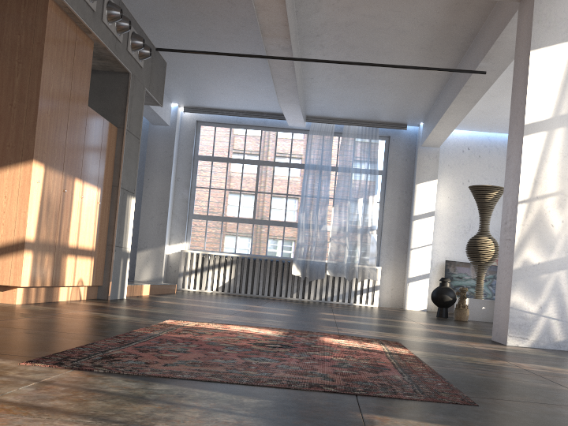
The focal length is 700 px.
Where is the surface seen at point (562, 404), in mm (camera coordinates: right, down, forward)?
(1166, 800, 2846)

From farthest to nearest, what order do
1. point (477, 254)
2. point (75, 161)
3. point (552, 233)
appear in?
1. point (477, 254)
2. point (75, 161)
3. point (552, 233)

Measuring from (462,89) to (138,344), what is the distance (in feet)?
26.3

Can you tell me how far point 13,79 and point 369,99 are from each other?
8232mm

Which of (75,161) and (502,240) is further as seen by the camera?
(75,161)

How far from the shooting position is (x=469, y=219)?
596 inches

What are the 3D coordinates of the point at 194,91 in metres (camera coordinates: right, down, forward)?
(-1.77, -2.40, 14.07)

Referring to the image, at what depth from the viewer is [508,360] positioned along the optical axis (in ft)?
15.4

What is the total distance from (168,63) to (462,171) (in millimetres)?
6771

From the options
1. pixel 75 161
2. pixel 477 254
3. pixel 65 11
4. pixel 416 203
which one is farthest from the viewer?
pixel 416 203

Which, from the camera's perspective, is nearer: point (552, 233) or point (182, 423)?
point (182, 423)

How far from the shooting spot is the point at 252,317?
7154 millimetres

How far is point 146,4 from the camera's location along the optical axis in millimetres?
9753

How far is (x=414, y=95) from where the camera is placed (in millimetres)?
12849

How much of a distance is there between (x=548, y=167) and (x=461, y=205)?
8986mm

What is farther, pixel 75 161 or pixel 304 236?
pixel 304 236

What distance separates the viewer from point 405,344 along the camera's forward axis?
5.32 metres

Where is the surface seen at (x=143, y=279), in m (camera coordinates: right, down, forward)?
(-3.03, 1.44, 15.06)

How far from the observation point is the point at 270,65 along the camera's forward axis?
1028 centimetres

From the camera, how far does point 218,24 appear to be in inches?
402

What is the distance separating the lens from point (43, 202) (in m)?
6.46

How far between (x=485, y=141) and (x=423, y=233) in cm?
250

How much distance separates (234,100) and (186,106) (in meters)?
1.41
